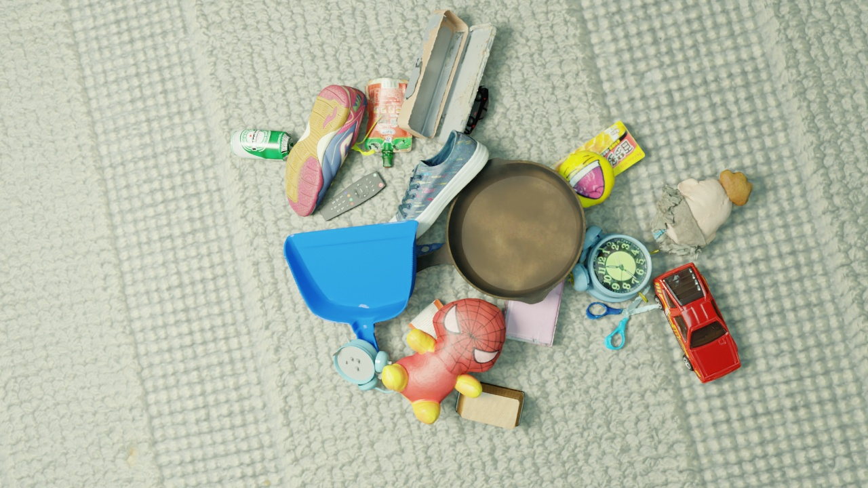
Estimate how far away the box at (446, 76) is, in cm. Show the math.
Edges: (458, 16), (418, 137)
Actual span across the line of sight ≈ 21.6 cm
Span in the image = √((458 − 418)² + (137 − 16)²) = 127 px
Focal length ≈ 620 px
Distance = focal length × actual span / span in the image = 620 × 21.6 / 127 = 105.4 cm
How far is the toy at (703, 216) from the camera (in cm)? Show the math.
Edges: (732, 171), (661, 251)
Actual span across the line of sight ≈ 17.4 cm
Span in the image = √((732 − 661)² + (251 − 171)²) = 107 px
Distance = focal length × actual span / span in the image = 620 × 17.4 / 107 = 100.8 cm
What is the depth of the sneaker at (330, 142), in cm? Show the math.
Edges: (354, 88), (293, 210)
Actual span across the line of sight ≈ 23.8 cm
Span in the image = √((354 − 293)² + (210 − 88)²) = 136 px
Distance = focal length × actual span / span in the image = 620 × 23.8 / 136 = 108.5 cm
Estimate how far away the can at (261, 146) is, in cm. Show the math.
Edges: (230, 142), (292, 145)
Actual span across the line of sight ≈ 11.0 cm
Span in the image = √((292 − 230)² + (145 − 142)²) = 62 px
Distance = focal length × actual span / span in the image = 620 × 11.0 / 62 = 110.0 cm
